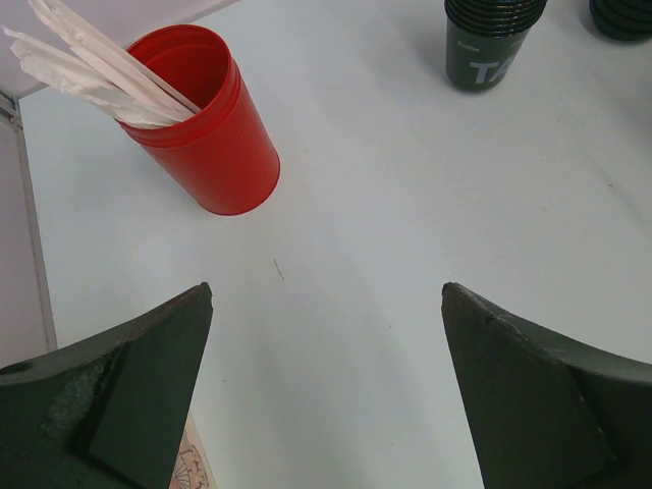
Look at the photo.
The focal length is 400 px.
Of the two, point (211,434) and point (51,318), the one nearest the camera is point (211,434).
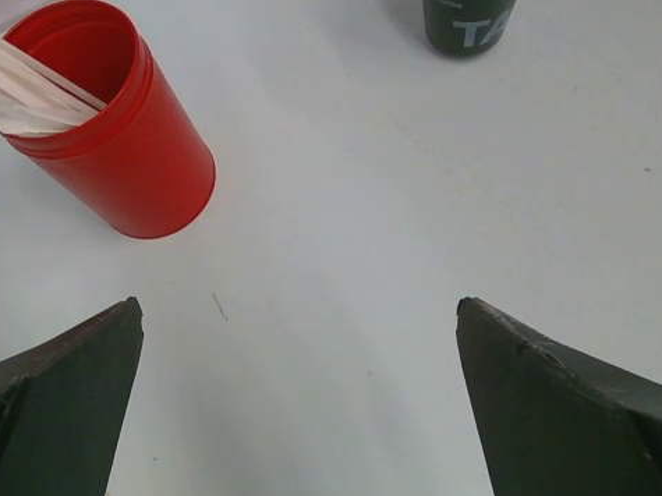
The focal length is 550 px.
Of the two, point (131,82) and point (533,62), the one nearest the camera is point (131,82).
